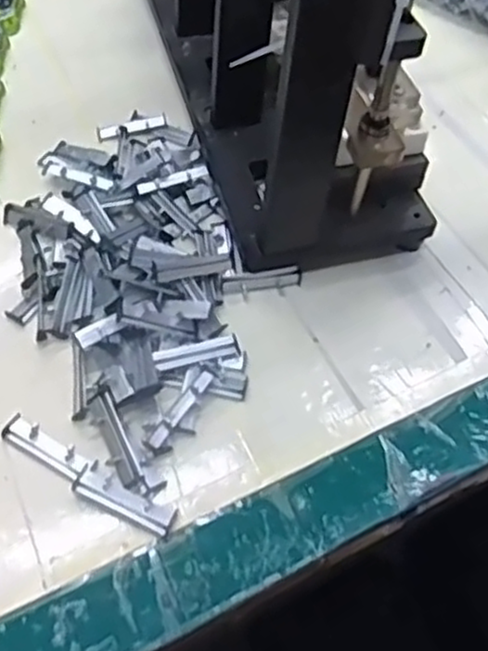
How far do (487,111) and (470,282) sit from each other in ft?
0.50

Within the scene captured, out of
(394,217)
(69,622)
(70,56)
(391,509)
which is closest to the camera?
(69,622)

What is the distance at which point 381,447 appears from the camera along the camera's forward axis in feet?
1.10

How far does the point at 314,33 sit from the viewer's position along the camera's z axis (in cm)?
25.2

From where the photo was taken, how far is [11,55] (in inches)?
18.43

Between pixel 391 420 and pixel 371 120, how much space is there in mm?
138

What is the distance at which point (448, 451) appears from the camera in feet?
1.11

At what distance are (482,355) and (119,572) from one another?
0.20 metres

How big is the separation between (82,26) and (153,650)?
0.41 metres

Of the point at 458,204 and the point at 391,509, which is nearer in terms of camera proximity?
the point at 391,509

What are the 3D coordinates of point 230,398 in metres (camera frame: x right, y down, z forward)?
(-0.006, 0.031, 0.342)

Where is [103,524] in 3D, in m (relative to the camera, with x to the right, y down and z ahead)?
(-0.056, 0.076, 0.309)

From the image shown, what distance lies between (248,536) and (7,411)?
0.12m

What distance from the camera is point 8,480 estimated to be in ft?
1.03

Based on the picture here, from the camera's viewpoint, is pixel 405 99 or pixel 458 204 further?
pixel 458 204

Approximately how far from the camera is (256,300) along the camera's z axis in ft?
1.22

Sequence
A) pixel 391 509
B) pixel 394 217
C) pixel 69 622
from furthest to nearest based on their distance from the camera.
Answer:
pixel 394 217
pixel 391 509
pixel 69 622

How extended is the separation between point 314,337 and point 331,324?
0.01 metres

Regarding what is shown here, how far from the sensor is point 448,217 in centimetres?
41.3

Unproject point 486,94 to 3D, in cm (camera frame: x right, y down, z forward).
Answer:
(17.1, -16.1, 47.4)

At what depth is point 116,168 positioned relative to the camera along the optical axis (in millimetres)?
402

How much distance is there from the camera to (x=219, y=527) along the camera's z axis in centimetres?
31.3
